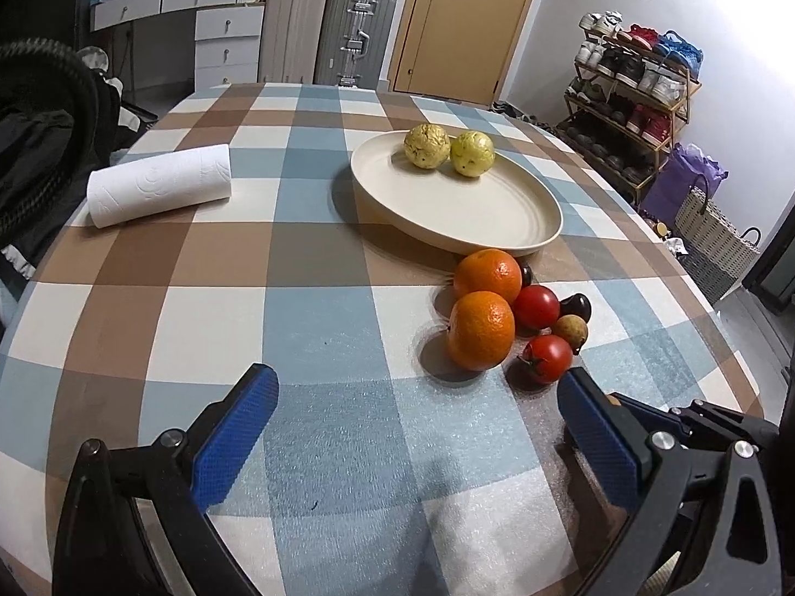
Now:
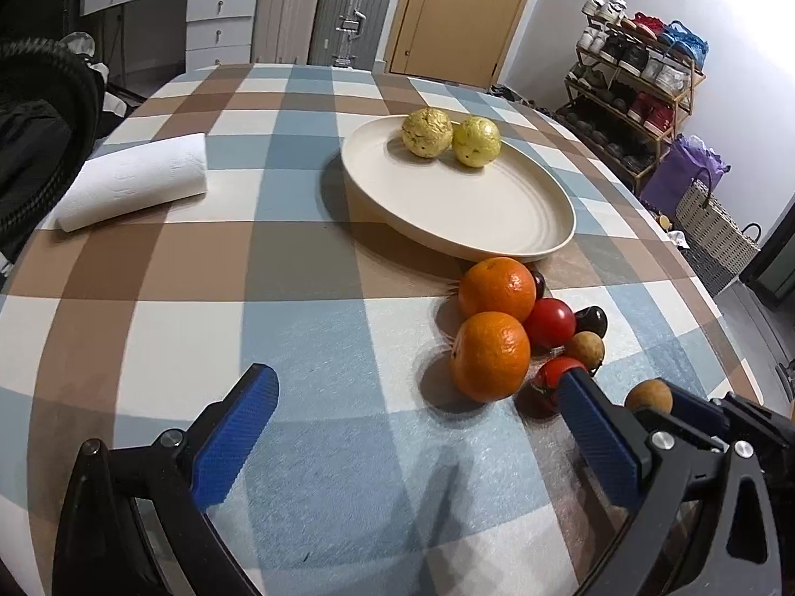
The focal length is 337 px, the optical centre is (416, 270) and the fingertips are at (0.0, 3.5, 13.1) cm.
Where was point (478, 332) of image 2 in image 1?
[467, 306]
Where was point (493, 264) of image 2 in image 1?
[483, 254]
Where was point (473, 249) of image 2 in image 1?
[468, 244]
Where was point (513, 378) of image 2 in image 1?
[500, 346]
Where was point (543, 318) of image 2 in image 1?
[529, 302]
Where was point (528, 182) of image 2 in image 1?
[520, 189]
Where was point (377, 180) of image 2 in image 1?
[382, 187]
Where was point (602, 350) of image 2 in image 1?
[585, 330]
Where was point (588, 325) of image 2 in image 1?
[572, 310]
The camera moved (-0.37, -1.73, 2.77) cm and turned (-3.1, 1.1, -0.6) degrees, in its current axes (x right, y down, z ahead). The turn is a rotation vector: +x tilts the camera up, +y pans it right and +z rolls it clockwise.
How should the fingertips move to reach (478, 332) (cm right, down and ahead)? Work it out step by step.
Match in image 1: (467, 306)
Lens distortion: small
Without the rotation = (467, 306) rotated by (3.1, -1.1, 0.6) degrees = (460, 288)
Shift in y = 288 − 332 = -44 px
Pixels from centre = 288 − 270 = 18 px
Depth = (focal length × move down − pixels from centre × move ahead) ÷ shift = (337 × (-1.73) − 18 × 2.77) ÷ (-44) = (-583.01 − 49.86) ÷ (-44) = -632.87 ÷ (-44) = 14.4 cm
Right of the camera = (x − centre x) × depth ÷ focal length = (478 − 416) × 14.4 ÷ 337 = 2.6 cm
Down from the camera = (y − centre y) × depth ÷ focal length = (332 − 270) × 14.4 ÷ 337 = 2.6 cm
From the fingertips = (right, down, depth) − fingertips = (2.6, 2.6, 14.4) − (0.0, 3.5, 13.1) = (2.6, -0.9, 1.3) cm
Between the fingers? maybe
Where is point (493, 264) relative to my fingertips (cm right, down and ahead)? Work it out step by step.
Match in image 1: (483, 254)
Lens distortion: small
Without the rotation = (483, 254) rotated by (3.1, -1.1, 0.6) degrees = (477, 236)
Shift in y = 236 − 264 = -28 px
Pixels from centre = 236 − 270 = -34 px
Depth = (focal length × move down − pixels from centre × move ahead) ÷ shift = (337 × (-1.73) − (-34) × 2.77) ÷ (-28) = (-583.01 − (-94.18)) ÷ (-28) = -488.83 ÷ (-28) = 17.5 cm
Right of the camera = (x − centre x) × depth ÷ focal length = (493 − 416) × 17.5 ÷ 337 = 4.0 cm
Down from the camera = (y − centre y) × depth ÷ focal length = (264 − 270) × 17.5 ÷ 337 = -0.3 cm
From the fingertips = (right, down, depth) − fingertips = (4.0, -0.3, 17.5) − (0.0, 3.5, 13.1) = (4.0, -3.8, 4.4) cm
Between the fingers? no
